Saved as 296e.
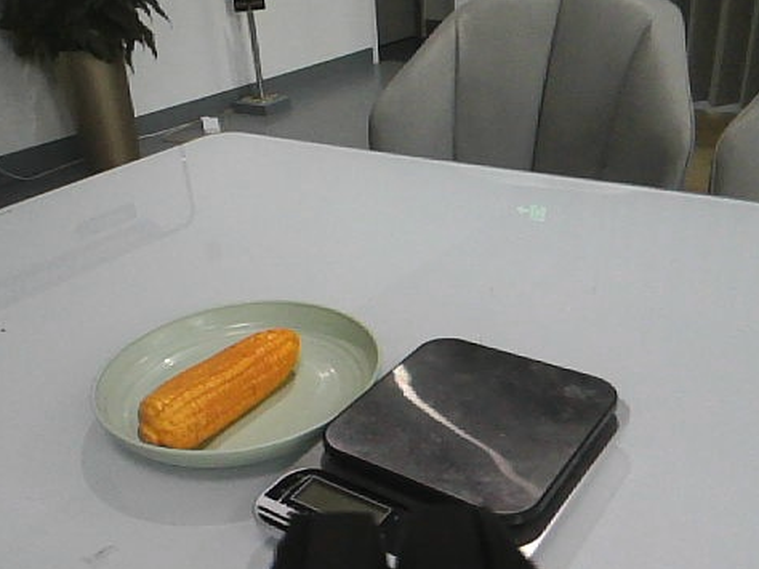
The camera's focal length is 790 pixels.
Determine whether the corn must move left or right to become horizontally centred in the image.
right
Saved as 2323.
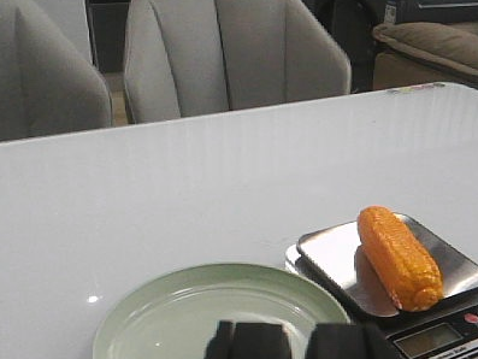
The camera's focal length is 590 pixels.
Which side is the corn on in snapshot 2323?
right
